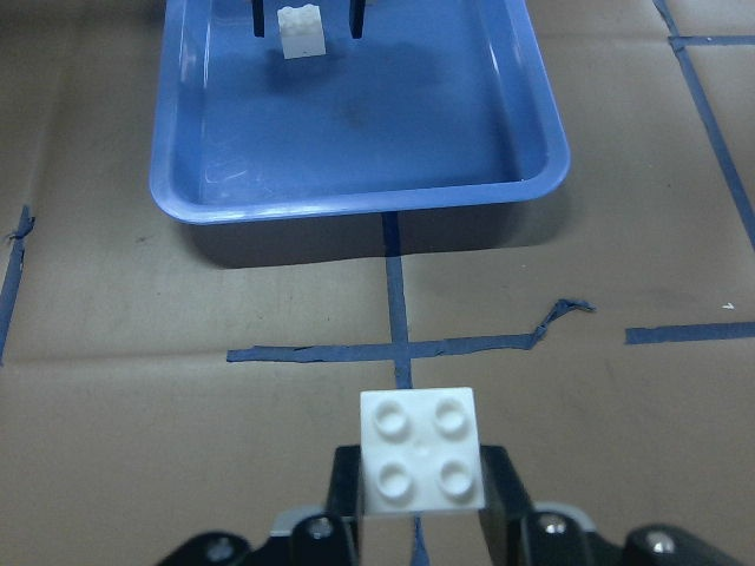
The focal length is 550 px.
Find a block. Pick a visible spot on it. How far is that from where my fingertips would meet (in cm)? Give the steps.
Where the fingertips would meet: pixel (420, 480), depth: about 16.0 cm
Block: pixel (420, 442), depth: about 14.6 cm
Ahead = object depth - fingertip depth = 14.6 - 16.0 = -1.4 cm
Right of the fingertips: about -0.1 cm
Down from the fingertips: about -1.5 cm
Total distance = sqrt(ahead^2 + right^2 + down^2) = sqrt((-1.4)^2 + (-0.1)^2 + (-1.5)^2) = 2.1 cm
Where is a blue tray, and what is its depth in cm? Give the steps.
Pixel: (428, 112)
Edge pixels: (156, 112), (557, 112)
Apparent span = 557 - 156 = 401 px
Physical span: about 26.3 cm
Distance = focal length * physical span / apparent span = 550 * 26.3 / 401 = 36.1 cm
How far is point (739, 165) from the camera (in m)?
0.381
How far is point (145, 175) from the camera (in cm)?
37.6
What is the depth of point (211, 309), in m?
0.333
